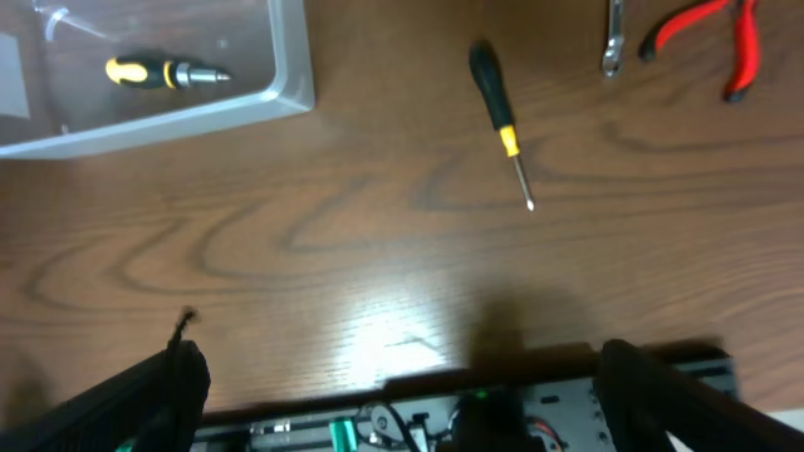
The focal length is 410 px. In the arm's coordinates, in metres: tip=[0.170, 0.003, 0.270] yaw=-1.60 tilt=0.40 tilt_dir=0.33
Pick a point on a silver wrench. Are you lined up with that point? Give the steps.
Silver wrench: pixel (612, 55)
Going straight down, the gripper lands at: (444, 246)
Offset right in the image ~ 0.138 m
Offset up in the image ~ 0.164 m
Image right, in the arm's axes = (cos(yaw), sin(yaw)) = (cos(-1.60), sin(-1.60)) = (-0.029, -1.000)
Image up, in the arm's axes = (-sin(yaw), cos(yaw)) = (1.000, -0.029)
Move = offset right * image right + offset up * image up = 0.138 * (-0.029, -1.000) + 0.164 * (1.000, -0.029) = (0.160, -0.143) m
Target = tip + move = (0.170, 0.003) + (0.160, -0.143) = (0.330, -0.140) m
Length of the move = sqrt(0.160**2 + (-0.143)**2) = 0.215 m
Lined up (within 0.02 m)? 0.215 >= 0.02, so no
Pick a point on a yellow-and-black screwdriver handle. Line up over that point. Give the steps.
Yellow-and-black screwdriver handle: pixel (146, 73)
Going straight down, the gripper lands at: (444, 246)
Offset right in the image ~ -0.279 m
Offset up in the image ~ 0.159 m
Image right, in the arm's axes = (cos(yaw), sin(yaw)) = (cos(-1.60), sin(-1.60)) = (-0.029, -1.000)
Image up, in the arm's axes = (-sin(yaw), cos(yaw)) = (1.000, -0.029)
Move = offset right * image right + offset up * image up = -0.279 * (-0.029, -1.000) + 0.159 * (1.000, -0.029) = (0.167, 0.274) m
Target = tip + move = (0.170, 0.003) + (0.167, 0.274) = (0.337, 0.277) m
Length of the move = sqrt(0.167**2 + 0.274**2) = 0.321 m
Lined up before the move (within 0.02 m)? 0.321 >= 0.02, so no
